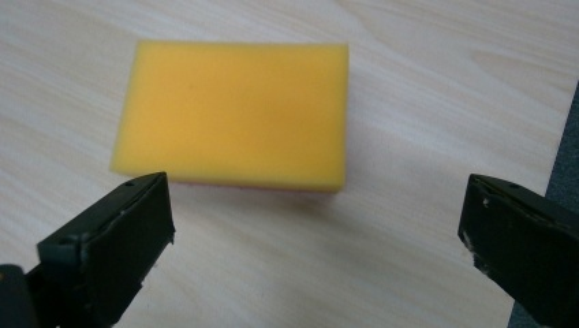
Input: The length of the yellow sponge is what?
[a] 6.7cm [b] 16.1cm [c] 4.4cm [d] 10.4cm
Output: [d] 10.4cm
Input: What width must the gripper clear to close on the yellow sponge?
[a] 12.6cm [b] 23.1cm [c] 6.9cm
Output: [c] 6.9cm
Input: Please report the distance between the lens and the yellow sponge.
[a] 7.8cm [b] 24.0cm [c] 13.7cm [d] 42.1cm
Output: [c] 13.7cm
